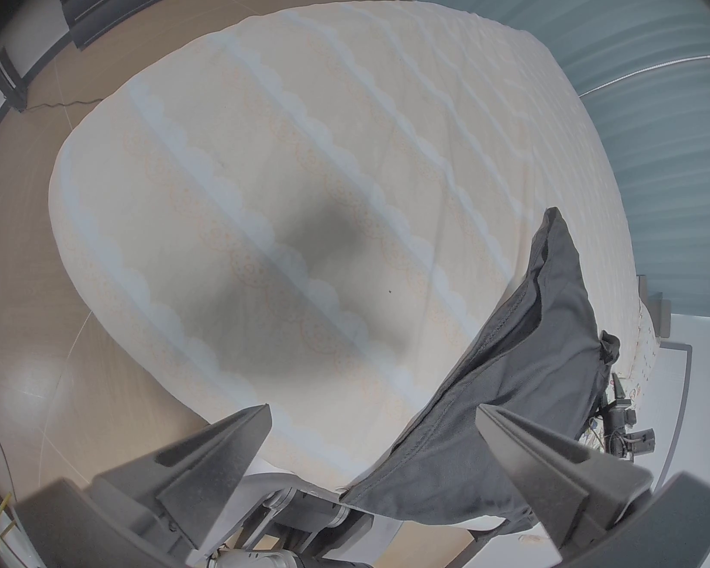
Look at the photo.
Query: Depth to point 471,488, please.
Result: ~17.0 cm
